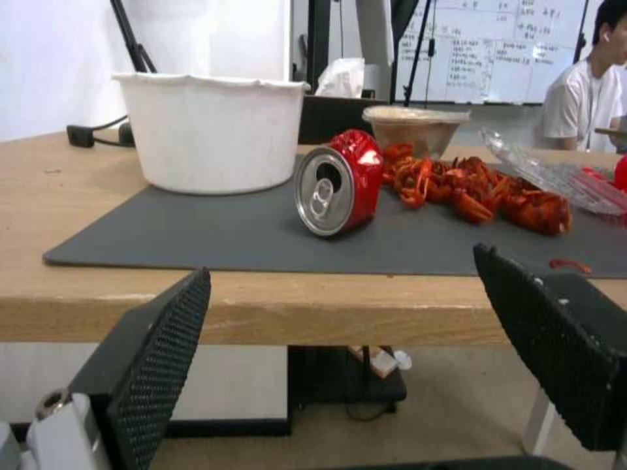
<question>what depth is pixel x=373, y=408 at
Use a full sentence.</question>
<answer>The distance between the lens and pixel x=373, y=408 is 1.185 m.</answer>
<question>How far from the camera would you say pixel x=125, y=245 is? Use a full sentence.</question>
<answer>The z-distance from the camera to pixel x=125, y=245 is 0.232 m.</answer>
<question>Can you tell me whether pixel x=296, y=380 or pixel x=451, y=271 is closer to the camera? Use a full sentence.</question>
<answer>In this photo, of pixel x=296, y=380 and pixel x=451, y=271, the one closer to the camera is pixel x=451, y=271.</answer>
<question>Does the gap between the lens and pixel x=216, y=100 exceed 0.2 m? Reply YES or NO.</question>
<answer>YES</answer>
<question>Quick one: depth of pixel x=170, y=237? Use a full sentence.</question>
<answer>The camera sees pixel x=170, y=237 at a depth of 0.248 m.</answer>
